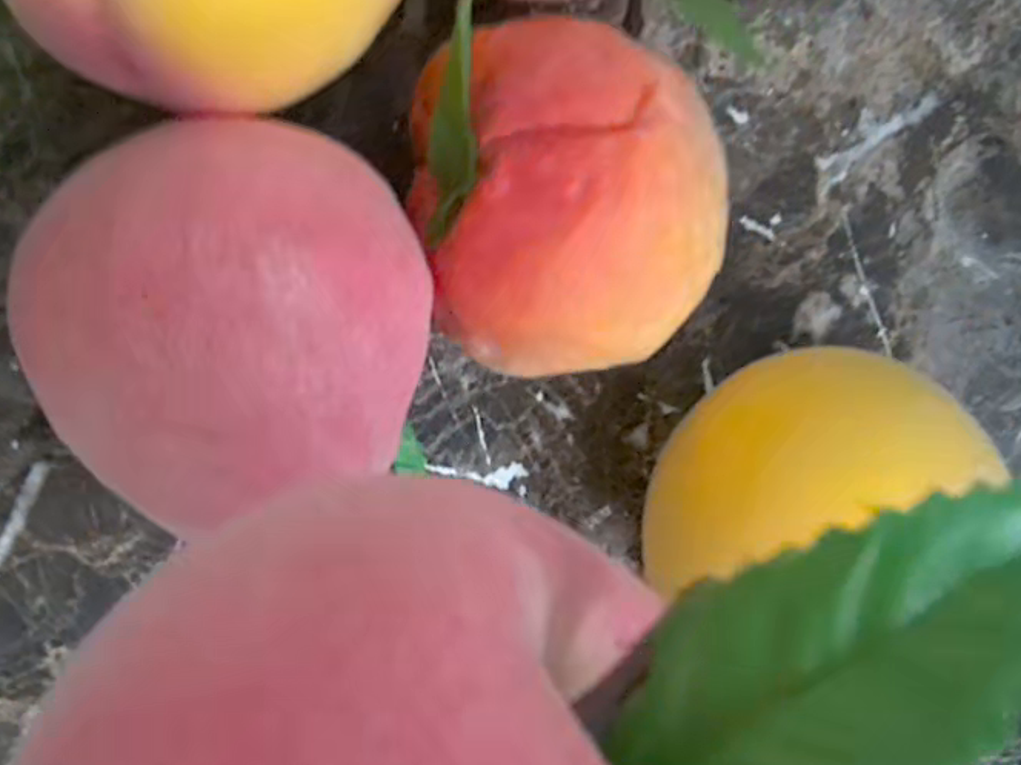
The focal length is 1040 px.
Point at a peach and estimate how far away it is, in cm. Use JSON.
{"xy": [222, 284], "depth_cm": 16.5}
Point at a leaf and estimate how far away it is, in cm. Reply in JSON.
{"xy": [848, 675], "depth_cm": 7.7}
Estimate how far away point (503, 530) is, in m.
0.085
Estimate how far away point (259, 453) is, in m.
0.170
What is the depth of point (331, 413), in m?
0.171
